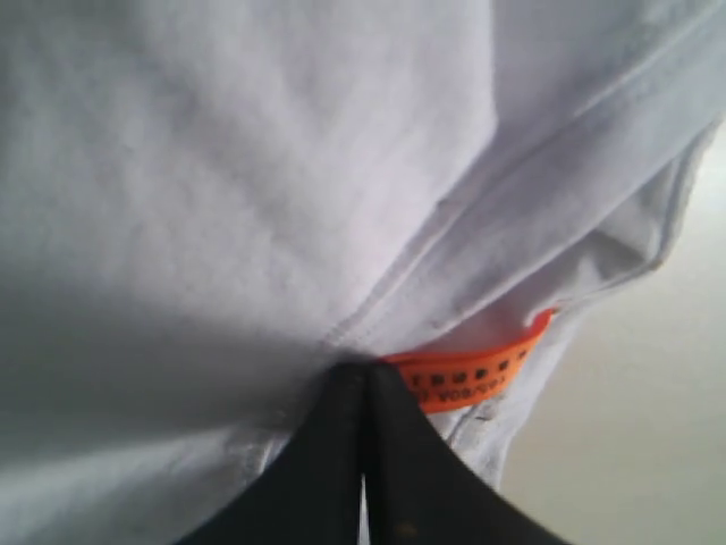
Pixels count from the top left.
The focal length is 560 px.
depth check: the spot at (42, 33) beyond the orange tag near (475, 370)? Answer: No
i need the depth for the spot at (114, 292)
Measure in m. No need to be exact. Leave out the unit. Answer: 0.08
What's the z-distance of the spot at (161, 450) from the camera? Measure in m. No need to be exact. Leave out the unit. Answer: 0.11
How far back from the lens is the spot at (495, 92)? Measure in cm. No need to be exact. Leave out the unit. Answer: 10
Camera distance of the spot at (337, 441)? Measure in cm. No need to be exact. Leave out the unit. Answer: 8
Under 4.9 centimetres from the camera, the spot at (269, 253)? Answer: No
